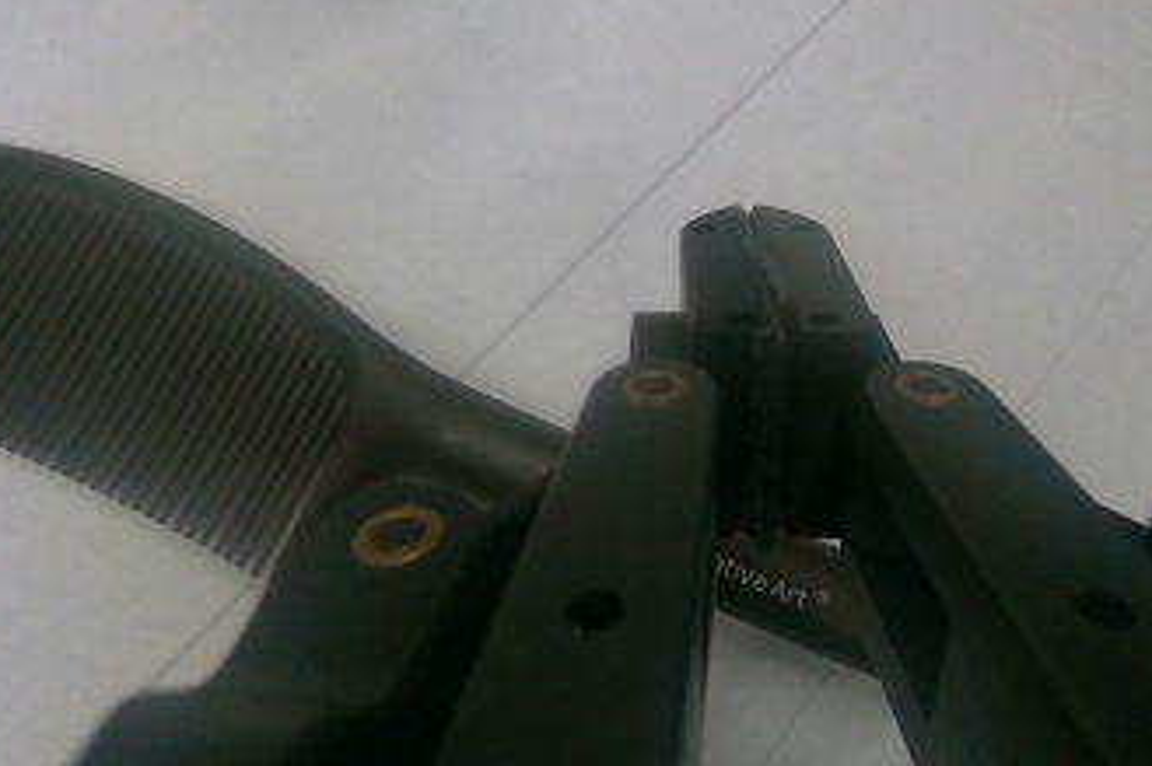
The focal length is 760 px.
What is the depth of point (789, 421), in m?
0.091
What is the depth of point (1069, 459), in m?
0.162
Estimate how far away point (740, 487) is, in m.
0.095
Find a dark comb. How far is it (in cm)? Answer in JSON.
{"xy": [169, 372], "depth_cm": 13.6}
